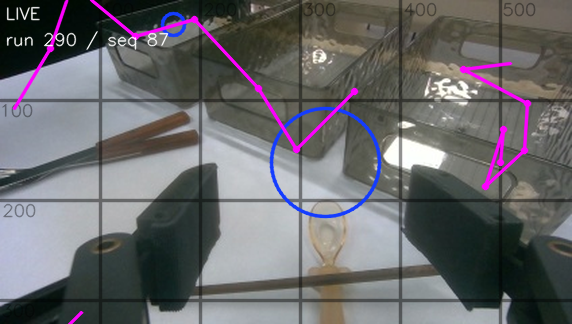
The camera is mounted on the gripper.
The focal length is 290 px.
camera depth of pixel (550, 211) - 175 mm
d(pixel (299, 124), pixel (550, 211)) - 184 mm
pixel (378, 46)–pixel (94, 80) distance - 397 mm
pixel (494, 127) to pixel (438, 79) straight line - 114 mm
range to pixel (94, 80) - 428 mm
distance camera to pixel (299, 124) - 265 mm
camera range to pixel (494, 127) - 317 mm
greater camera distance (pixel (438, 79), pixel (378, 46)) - pixel (438, 79)
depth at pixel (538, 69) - 343 mm
